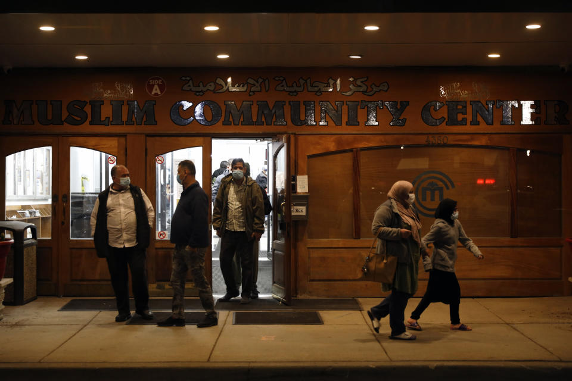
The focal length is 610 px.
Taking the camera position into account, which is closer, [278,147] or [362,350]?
[362,350]

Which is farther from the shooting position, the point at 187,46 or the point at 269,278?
the point at 269,278

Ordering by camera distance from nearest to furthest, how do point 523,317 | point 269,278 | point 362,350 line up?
1. point 362,350
2. point 523,317
3. point 269,278

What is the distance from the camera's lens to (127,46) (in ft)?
24.8

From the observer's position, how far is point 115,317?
292 inches

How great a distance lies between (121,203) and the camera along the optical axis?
7215mm

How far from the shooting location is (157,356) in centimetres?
576

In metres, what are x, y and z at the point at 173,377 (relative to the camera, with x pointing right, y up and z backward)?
(-0.97, -1.63, -5.27)

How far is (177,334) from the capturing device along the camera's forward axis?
6.57 metres

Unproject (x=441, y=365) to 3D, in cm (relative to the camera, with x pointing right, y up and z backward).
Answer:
(140, -158, -548)

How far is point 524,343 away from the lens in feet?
20.6

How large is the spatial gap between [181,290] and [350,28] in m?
3.53

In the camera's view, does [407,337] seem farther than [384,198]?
No

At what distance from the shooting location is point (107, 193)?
726 centimetres

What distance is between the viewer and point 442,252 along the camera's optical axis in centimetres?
663

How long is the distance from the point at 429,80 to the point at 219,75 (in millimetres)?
3010

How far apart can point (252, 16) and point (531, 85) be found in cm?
453

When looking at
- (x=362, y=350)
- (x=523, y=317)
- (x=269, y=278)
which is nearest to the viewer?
(x=362, y=350)

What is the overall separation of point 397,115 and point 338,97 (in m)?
0.88

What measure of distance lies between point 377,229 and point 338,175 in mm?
2692

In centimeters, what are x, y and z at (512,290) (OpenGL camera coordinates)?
(324, -144, -870)

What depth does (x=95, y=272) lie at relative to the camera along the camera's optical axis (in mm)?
8664

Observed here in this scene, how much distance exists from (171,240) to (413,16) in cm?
362
